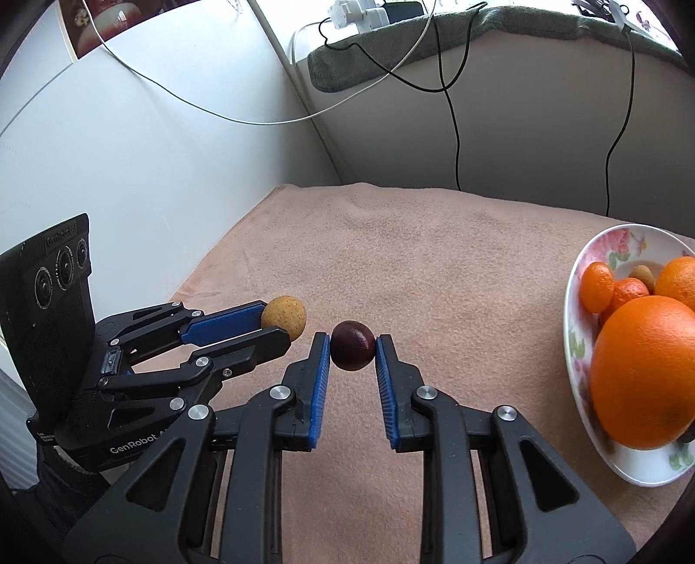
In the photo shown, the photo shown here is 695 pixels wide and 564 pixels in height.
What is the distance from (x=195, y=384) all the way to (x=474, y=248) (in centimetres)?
21.1

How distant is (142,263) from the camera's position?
0.277 metres

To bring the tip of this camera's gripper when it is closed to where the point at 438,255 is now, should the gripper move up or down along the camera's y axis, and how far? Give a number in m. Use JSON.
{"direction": "up", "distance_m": 0.051}

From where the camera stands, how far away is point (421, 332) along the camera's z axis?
0.173 meters

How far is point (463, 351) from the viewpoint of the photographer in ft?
0.500

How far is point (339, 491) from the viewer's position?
0.388 feet

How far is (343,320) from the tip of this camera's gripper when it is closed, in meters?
0.078

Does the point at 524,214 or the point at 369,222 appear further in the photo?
the point at 369,222

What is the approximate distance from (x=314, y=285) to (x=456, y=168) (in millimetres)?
279

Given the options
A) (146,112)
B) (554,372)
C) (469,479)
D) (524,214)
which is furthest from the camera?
(146,112)

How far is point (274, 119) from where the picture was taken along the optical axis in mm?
393

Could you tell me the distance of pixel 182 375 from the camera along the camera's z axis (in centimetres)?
9.8

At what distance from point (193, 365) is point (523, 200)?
1.407ft

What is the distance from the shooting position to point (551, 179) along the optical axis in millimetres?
275

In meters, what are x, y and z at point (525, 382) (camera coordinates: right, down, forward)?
(0.103, 0.064, 0.122)

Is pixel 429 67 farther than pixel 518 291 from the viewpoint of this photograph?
Yes

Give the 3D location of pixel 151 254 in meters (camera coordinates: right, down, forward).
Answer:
(-0.264, -0.026, 0.287)

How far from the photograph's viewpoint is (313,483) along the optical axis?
126mm

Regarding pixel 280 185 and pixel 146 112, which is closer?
pixel 146 112

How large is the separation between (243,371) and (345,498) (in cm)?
9.6

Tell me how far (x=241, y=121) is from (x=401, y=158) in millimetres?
266

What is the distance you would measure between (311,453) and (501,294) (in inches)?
6.51

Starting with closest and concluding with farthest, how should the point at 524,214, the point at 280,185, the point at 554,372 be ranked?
the point at 554,372, the point at 524,214, the point at 280,185

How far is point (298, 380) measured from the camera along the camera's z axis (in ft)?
0.287

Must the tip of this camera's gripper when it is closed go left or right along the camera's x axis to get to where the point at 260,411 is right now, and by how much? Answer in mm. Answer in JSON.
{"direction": "left", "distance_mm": 27}

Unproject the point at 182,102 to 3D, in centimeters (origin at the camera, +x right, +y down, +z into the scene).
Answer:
(-23.2, -24.0, 26.0)

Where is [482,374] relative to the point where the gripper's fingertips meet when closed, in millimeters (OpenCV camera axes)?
(79, 23, 9)
